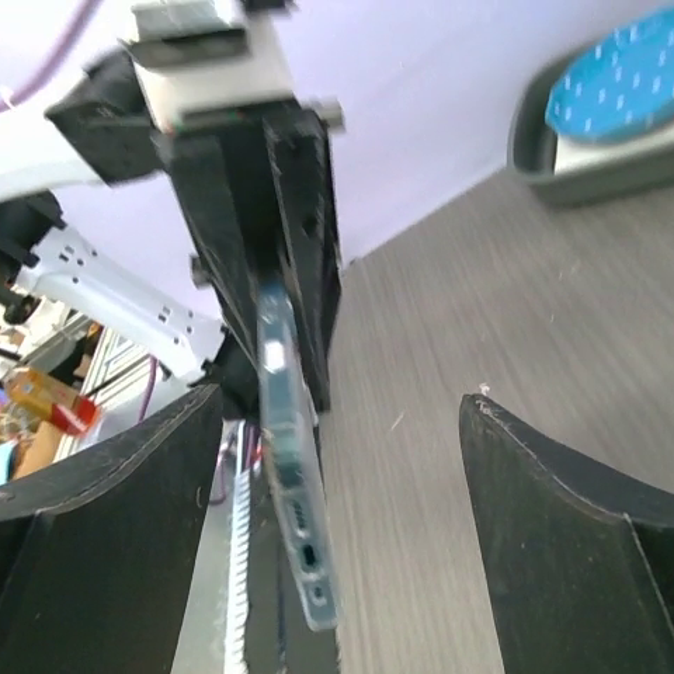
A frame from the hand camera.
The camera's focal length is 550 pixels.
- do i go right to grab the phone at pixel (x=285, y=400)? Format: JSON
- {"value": false}
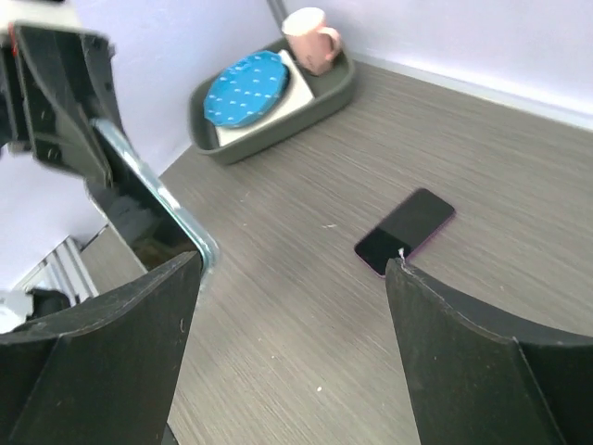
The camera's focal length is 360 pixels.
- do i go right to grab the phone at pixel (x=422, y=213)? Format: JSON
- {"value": true}
